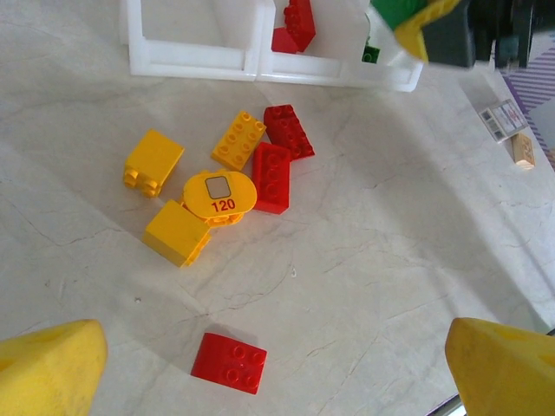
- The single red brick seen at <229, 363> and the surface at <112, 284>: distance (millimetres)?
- 104 millimetres.
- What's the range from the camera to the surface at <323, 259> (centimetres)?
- 33.6 centimetres.
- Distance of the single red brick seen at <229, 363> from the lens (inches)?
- 9.8 inches.
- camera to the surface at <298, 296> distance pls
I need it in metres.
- 0.310 metres.
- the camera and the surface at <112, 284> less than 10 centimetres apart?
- No.
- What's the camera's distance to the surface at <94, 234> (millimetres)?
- 257 millimetres.
